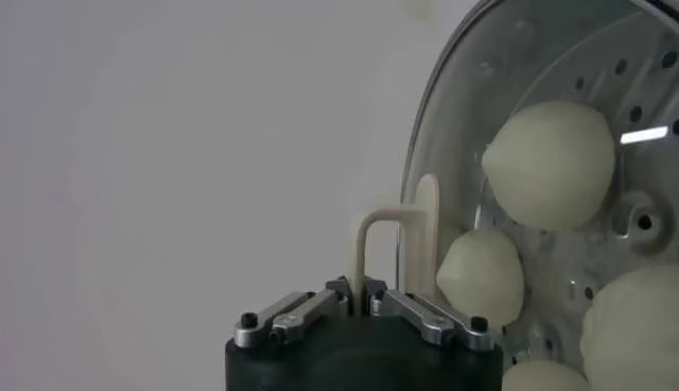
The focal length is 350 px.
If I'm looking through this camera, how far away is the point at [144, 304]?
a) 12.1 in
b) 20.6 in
b

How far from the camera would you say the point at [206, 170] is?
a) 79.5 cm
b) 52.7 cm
b

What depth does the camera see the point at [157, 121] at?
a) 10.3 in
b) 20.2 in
b

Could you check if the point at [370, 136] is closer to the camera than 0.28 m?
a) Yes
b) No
b

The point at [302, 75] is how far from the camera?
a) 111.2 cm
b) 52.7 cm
b

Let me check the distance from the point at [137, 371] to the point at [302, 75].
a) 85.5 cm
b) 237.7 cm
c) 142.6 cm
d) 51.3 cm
d

